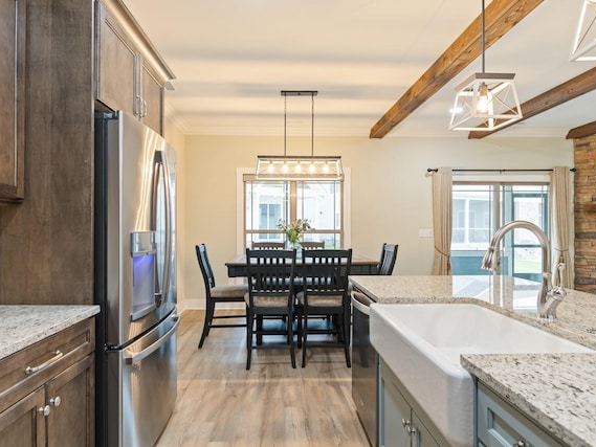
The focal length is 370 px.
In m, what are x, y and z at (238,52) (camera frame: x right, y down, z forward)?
(-0.51, -1.44, 3.06)

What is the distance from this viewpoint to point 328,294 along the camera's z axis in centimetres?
335

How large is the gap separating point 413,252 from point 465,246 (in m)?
0.79

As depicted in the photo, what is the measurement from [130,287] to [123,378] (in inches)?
16.2

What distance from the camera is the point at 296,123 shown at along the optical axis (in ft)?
16.7

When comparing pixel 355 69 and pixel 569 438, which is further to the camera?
pixel 355 69

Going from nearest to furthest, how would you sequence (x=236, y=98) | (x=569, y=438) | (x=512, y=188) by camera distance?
(x=569, y=438) < (x=236, y=98) < (x=512, y=188)

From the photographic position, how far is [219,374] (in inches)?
120

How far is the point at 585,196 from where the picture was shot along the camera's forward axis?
5.45 metres

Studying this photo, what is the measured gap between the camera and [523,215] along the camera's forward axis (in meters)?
5.66

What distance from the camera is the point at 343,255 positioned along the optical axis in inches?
126

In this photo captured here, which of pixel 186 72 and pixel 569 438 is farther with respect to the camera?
pixel 186 72

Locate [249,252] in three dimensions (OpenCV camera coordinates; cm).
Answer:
(-42, 25, 315)

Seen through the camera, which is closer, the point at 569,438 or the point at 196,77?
the point at 569,438

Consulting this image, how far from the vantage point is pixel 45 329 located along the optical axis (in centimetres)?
125

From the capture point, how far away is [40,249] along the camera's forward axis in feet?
5.23

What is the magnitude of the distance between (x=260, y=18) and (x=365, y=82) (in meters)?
1.47

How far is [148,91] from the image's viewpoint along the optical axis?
2256mm

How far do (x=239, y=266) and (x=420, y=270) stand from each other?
3052mm

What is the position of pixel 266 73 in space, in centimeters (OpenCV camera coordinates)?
(-30, -143, 347)

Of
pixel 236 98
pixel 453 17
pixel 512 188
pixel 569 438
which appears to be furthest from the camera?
pixel 512 188

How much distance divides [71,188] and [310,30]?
204 cm

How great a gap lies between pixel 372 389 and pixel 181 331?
2.93m
